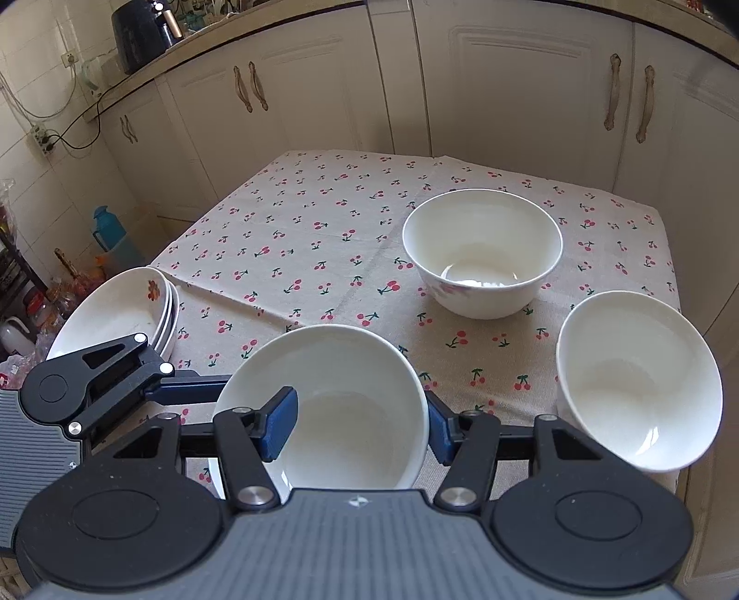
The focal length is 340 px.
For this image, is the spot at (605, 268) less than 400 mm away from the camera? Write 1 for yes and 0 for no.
1

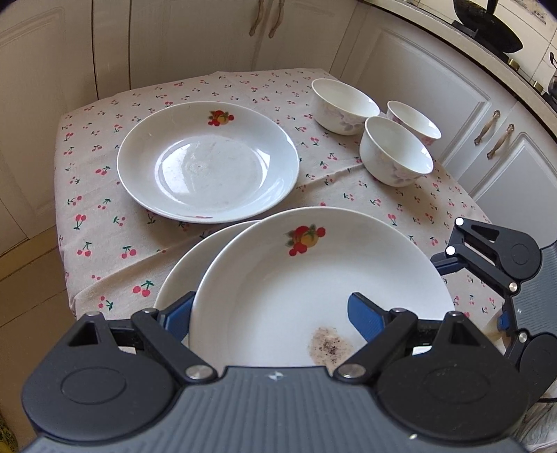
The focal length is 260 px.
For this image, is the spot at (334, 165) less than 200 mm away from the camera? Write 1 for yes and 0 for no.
0

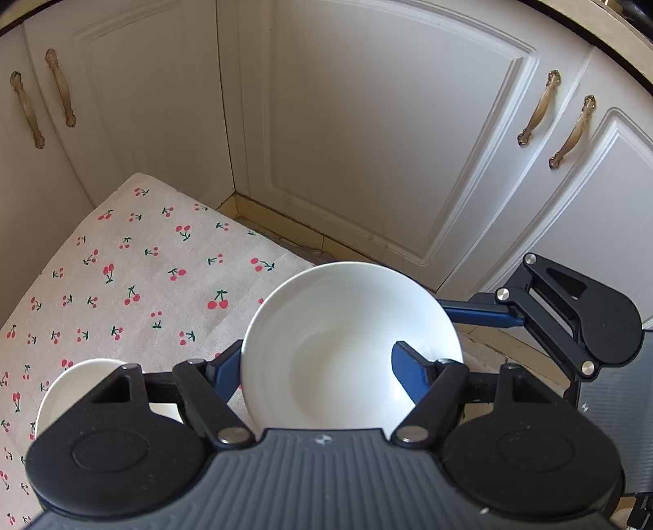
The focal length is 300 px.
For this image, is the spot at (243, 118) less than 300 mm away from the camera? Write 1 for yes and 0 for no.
0

